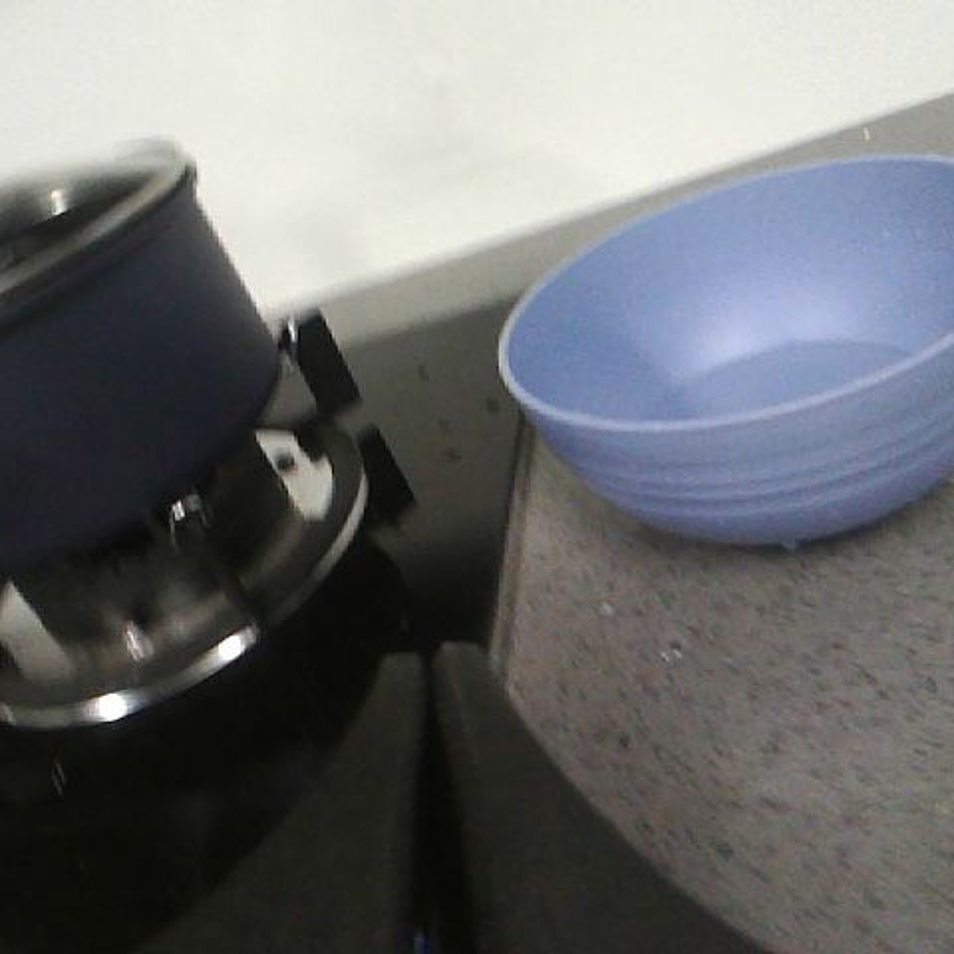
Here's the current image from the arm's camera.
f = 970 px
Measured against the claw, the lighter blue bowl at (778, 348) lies right.
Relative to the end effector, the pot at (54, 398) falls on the left.
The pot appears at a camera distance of twenty-nine centimetres.
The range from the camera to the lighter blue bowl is thirty-five centimetres.
